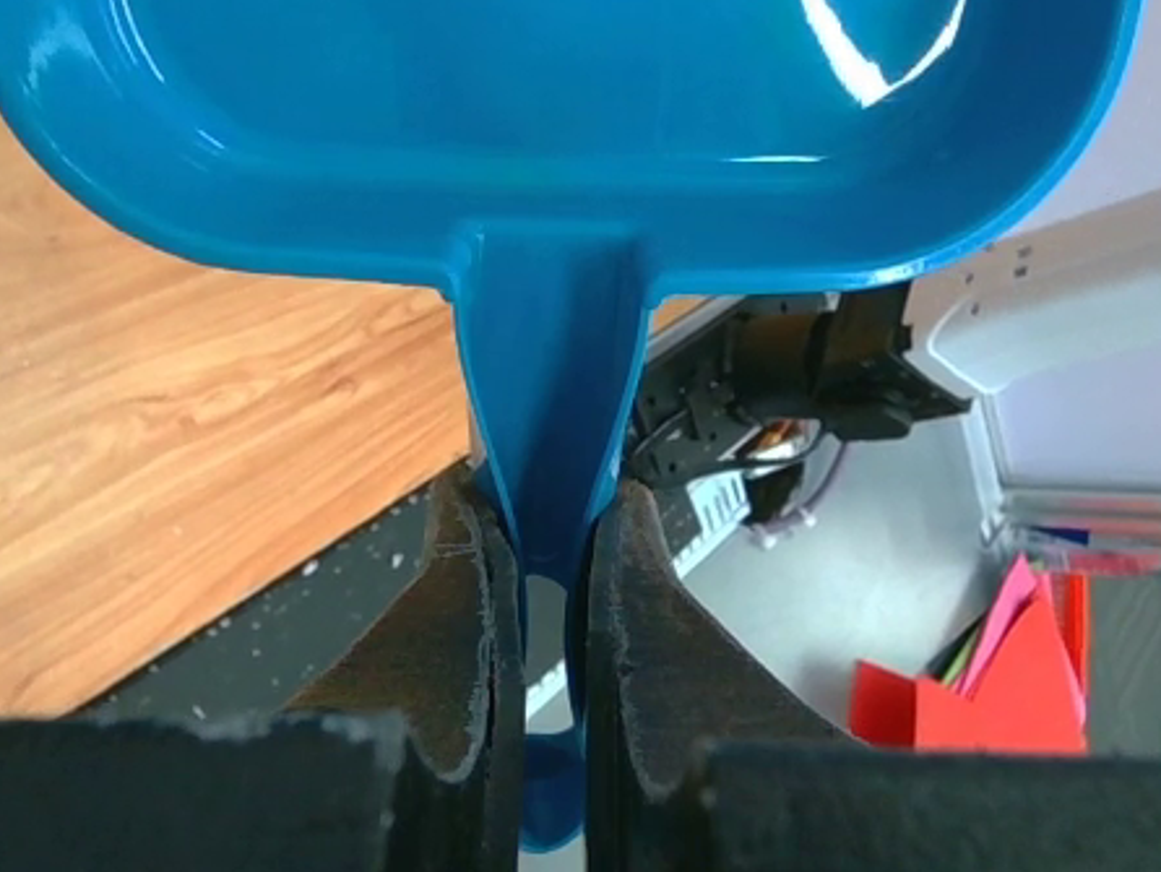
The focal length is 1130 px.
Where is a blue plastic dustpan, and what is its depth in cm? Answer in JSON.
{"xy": [576, 24], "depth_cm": 12.7}
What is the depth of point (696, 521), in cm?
64.6
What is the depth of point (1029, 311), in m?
0.491
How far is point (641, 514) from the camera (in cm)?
12.7
